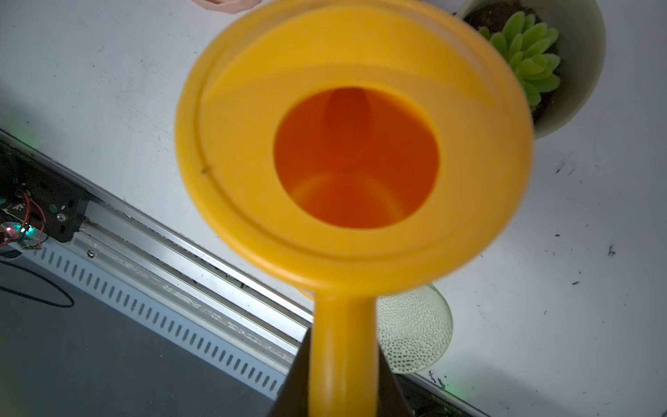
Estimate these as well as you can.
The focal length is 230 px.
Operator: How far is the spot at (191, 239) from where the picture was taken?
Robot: About 29.3 cm.
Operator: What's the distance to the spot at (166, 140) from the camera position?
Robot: About 27.6 cm.
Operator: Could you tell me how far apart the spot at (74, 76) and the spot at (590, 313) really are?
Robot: About 65.4 cm.
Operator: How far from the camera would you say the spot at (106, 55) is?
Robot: About 26.7 cm.
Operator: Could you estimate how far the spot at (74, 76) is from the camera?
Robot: About 27.2 cm.
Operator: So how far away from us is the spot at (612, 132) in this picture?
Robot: About 24.4 cm.
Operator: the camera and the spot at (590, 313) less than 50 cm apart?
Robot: Yep.
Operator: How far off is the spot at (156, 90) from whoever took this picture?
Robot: About 26.8 cm.
